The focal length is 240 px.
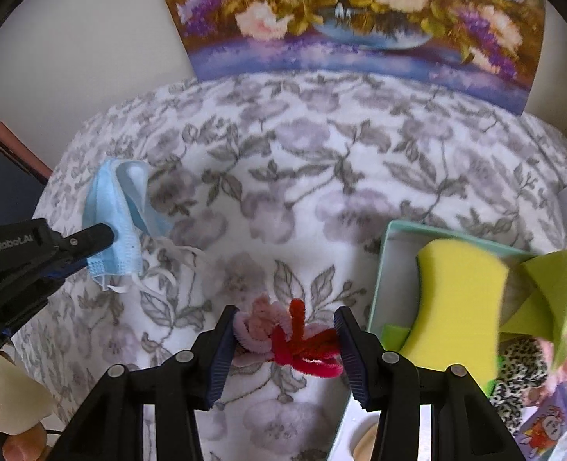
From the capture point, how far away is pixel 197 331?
198mm

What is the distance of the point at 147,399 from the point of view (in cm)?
5.9

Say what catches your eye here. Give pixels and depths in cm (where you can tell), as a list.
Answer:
- yellow sponge (456,297): 11.9 cm
- teal box (382,269)

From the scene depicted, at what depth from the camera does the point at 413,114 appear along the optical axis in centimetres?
24.9

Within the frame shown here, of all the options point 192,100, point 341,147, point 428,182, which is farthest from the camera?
point 192,100

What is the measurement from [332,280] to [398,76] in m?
0.325

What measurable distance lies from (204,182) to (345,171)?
6.18 inches

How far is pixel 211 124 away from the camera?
309 mm

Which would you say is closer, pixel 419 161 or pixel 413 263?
pixel 413 263

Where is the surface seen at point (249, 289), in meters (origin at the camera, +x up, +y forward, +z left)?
(-0.051, 0.205, 0.030)

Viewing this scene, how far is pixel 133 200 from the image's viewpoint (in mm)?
139

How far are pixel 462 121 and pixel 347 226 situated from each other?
0.780ft

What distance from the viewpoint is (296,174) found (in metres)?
0.243

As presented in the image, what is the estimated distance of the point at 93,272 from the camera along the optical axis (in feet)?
0.415

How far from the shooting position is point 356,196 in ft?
0.720

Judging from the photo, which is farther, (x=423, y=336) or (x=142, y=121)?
(x=142, y=121)

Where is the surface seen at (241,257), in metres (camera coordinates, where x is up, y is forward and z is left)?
(-0.025, 0.218, 0.038)

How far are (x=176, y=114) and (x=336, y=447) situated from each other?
19.12 inches
